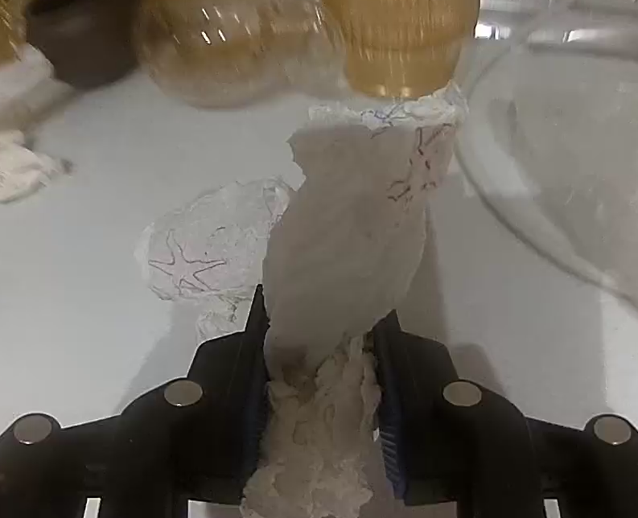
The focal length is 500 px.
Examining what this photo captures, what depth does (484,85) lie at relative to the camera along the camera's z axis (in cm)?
21.8

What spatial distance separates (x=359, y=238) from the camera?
0.090 m

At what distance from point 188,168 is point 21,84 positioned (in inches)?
3.99

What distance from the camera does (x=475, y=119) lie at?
0.682ft

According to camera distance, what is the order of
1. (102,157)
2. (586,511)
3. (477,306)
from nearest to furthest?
(586,511) < (477,306) < (102,157)

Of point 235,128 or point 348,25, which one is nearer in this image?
point 348,25

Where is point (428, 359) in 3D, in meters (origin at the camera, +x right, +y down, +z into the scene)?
(0.021, 0.020, 0.093)

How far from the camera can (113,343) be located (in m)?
0.169

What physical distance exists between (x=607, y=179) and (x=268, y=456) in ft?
0.477

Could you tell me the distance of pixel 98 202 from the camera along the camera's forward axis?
0.677 ft

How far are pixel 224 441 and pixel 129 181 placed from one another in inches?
6.52

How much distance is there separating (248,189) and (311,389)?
0.114m

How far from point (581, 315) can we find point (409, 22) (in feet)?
0.450

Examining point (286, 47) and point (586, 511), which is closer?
point (586, 511)

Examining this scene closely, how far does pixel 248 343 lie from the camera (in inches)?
3.77

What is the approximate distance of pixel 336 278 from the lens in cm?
9.4

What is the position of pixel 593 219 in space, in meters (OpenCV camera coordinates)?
(0.100, -0.011, 0.162)

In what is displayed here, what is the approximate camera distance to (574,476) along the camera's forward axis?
6.9cm

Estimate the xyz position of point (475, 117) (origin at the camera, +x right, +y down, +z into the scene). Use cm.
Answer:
(7.1, -6.2, 20.9)

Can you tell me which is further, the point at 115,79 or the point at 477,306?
the point at 115,79

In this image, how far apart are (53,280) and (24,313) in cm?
1.9

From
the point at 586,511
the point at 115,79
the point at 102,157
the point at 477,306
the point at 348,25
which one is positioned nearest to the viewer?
the point at 586,511

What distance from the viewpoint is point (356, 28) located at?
0.658ft
